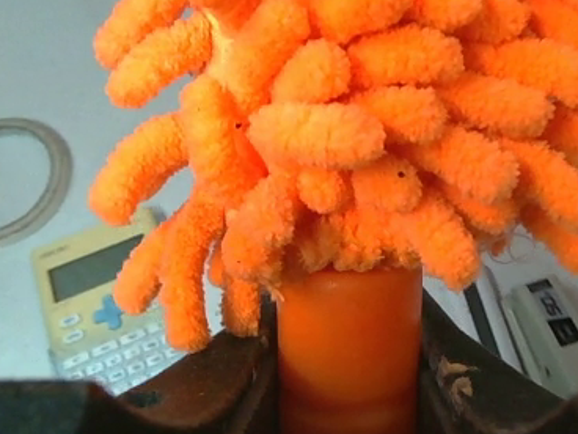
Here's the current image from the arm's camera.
Q1. In this picture, how far from the camera is point [497, 288]? Spell it out.
A1. Fourteen inches

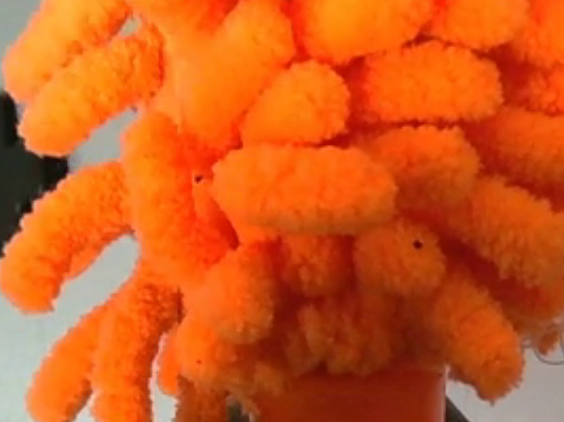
Q2. In this picture, how far from the camera is point [307, 338]? Spell it out.
A2. Three inches

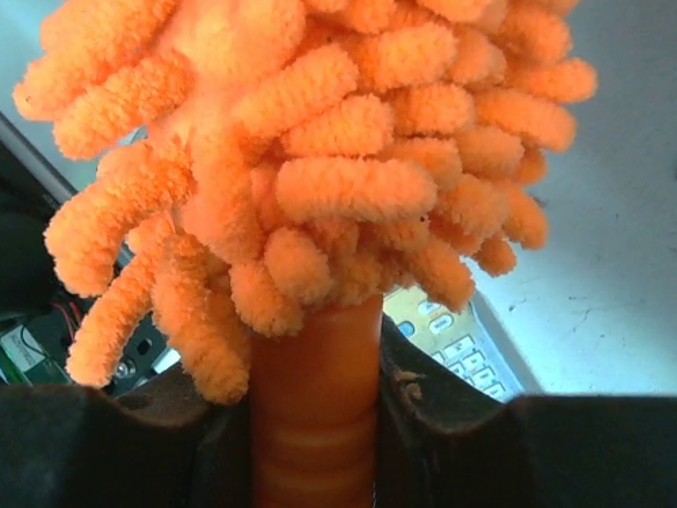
Q3. In this picture, how far from the camera is point [247, 501]? Spell it out.
A3. Four inches

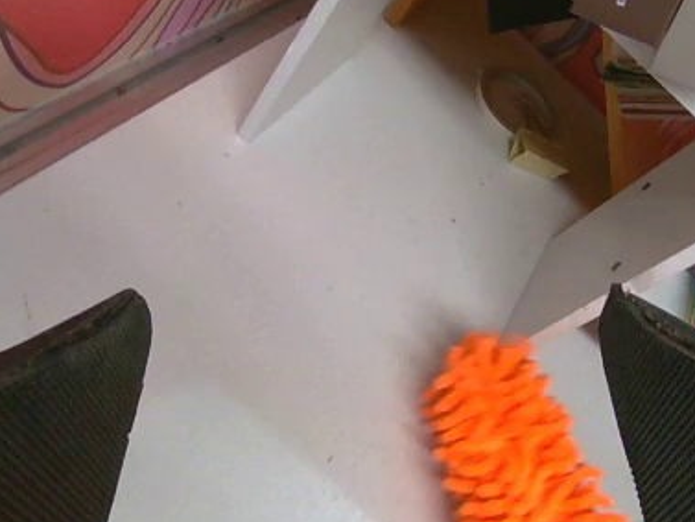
Q4. In this picture, how far from the camera is point [410, 454]? Spell it out.
A4. Eighteen inches

